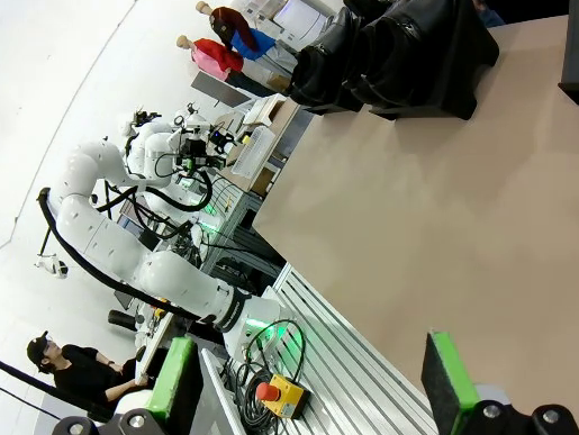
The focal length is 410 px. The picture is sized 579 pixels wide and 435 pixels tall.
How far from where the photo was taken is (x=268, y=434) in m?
0.863

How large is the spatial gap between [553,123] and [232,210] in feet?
5.938

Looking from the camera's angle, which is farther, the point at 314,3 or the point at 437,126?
the point at 314,3

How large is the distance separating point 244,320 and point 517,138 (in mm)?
804

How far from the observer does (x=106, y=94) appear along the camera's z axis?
10.988 ft

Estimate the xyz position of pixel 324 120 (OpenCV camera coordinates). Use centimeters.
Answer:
(10.0, -28.1, 115.6)

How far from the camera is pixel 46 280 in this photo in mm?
3266

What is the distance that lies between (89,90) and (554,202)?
376.5 centimetres

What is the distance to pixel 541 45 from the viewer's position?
1.671 feet

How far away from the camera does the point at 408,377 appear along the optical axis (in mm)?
457

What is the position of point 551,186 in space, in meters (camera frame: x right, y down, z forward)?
(0.303, -0.039, 0.403)

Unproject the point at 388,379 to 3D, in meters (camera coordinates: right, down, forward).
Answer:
(0.173, 0.283, 0.660)

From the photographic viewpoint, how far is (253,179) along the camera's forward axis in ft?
6.871

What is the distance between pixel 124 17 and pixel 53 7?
2.355 feet

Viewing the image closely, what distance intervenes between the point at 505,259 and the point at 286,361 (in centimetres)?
66.8

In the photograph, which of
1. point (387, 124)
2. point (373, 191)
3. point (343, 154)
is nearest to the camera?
point (373, 191)

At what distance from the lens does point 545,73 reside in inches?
18.93

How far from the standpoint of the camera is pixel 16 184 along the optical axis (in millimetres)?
3239

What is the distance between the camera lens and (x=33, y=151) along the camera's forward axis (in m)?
3.238

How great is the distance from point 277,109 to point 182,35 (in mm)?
1679

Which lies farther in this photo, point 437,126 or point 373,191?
point 373,191

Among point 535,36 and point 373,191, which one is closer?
point 535,36

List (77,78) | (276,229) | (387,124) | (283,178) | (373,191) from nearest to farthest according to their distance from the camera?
(373,191) → (387,124) → (276,229) → (283,178) → (77,78)
